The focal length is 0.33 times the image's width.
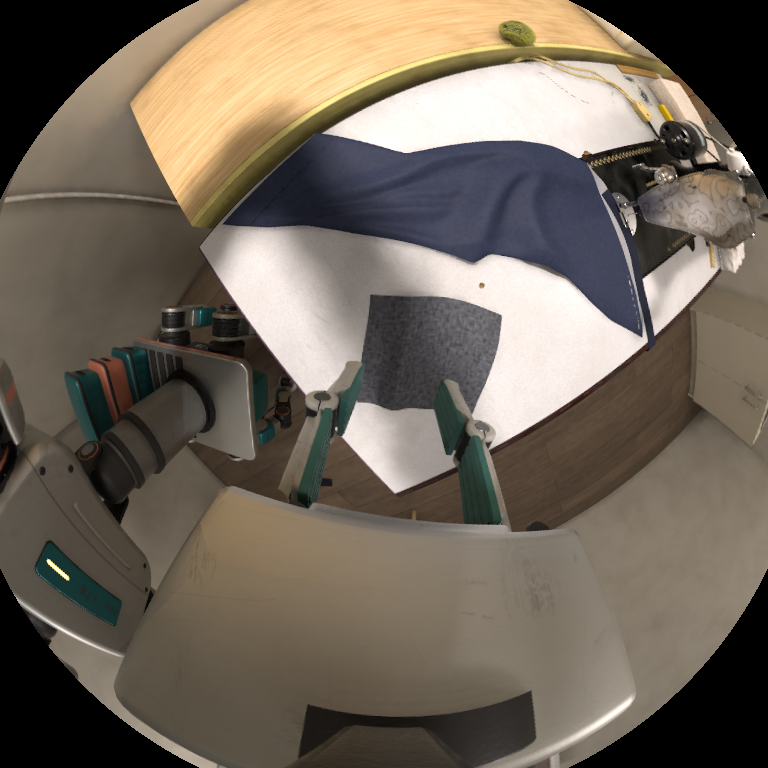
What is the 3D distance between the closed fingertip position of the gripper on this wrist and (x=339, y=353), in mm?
134

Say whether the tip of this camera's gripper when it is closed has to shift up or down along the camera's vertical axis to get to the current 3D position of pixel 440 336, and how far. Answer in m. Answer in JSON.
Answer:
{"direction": "up", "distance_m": 0.060}

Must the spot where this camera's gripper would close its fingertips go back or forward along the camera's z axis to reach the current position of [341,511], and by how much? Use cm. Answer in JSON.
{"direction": "back", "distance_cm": 11.6}

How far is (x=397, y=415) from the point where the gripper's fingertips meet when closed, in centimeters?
14.4

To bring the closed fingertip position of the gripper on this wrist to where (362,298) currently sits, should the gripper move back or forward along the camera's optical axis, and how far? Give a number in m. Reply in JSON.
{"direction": "forward", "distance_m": 0.085}

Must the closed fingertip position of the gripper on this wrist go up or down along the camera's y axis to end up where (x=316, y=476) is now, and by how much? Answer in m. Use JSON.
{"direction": "down", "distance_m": 0.024}

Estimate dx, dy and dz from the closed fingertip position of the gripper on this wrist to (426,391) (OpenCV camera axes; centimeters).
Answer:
(3.9, 0.0, 12.4)

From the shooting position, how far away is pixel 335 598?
32mm

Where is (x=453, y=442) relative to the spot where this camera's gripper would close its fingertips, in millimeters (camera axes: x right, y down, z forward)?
(28, 24, -34)

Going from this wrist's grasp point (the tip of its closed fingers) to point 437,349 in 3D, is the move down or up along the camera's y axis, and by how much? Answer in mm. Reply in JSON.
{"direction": "up", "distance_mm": 46}

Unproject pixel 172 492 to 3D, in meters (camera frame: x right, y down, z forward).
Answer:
(-1.335, 0.685, 1.130)

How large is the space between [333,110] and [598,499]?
2581 mm

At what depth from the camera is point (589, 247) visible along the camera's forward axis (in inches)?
8.06

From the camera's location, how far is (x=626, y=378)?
103.1 cm

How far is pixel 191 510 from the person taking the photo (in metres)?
1.185

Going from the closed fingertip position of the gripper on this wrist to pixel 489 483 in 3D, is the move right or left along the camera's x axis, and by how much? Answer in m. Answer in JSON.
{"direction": "right", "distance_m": 0.031}

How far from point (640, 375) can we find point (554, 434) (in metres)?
0.729

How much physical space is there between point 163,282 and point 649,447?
3278 mm

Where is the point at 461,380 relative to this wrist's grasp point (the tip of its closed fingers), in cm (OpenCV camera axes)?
(7.9, -1.3, 11.5)

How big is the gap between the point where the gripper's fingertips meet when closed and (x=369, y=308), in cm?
12.7
